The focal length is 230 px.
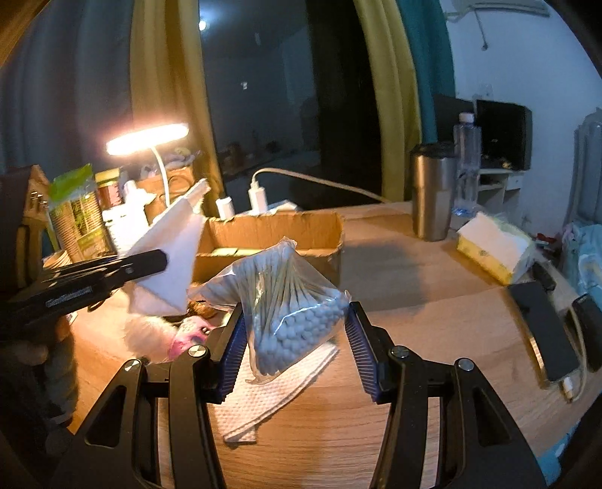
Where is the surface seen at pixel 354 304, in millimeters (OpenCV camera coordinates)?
(29, 29, 111)

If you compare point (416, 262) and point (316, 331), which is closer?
point (316, 331)

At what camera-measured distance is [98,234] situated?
382 mm

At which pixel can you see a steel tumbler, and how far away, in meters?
[431,196], 0.328 meters

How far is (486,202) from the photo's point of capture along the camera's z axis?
103.6 centimetres

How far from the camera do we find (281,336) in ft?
0.344

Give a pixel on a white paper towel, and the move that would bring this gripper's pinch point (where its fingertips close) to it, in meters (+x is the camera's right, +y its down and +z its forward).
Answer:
[271, 394], offset (-0.025, 0.103, 0.055)

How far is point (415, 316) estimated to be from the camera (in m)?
0.240

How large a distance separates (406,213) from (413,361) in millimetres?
480

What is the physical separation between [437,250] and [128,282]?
1.381ft

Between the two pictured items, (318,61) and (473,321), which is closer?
(473,321)

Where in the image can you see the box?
(278, 233)

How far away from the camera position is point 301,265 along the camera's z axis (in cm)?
12.7

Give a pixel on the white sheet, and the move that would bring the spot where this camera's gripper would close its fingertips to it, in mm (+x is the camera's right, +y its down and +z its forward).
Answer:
(172, 258), offset (-110, -26, 52)

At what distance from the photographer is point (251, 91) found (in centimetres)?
76.9

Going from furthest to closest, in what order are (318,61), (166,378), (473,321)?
(318,61) > (473,321) > (166,378)

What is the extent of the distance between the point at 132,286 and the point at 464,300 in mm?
365

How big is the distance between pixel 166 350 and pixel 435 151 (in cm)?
44.2

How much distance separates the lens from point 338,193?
3.267 feet

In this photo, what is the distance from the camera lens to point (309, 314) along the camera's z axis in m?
0.108

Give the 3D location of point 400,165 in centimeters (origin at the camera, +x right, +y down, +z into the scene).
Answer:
(42.9, -33.4, 85.4)
